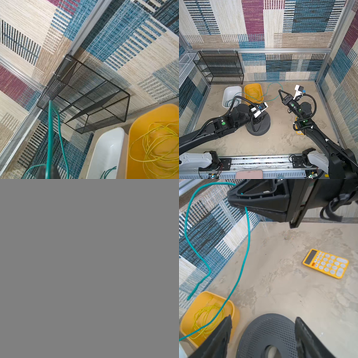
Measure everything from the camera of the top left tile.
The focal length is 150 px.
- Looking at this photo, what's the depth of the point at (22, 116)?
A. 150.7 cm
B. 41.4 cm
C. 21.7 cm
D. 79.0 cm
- D.
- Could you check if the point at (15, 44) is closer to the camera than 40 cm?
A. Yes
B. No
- B.
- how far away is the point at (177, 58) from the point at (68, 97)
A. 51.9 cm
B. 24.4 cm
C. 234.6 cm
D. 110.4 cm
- A.
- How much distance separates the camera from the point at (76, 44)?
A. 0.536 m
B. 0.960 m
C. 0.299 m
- A.
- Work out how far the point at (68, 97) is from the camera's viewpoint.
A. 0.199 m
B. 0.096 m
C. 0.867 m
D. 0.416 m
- C.
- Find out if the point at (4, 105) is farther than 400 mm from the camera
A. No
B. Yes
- B.
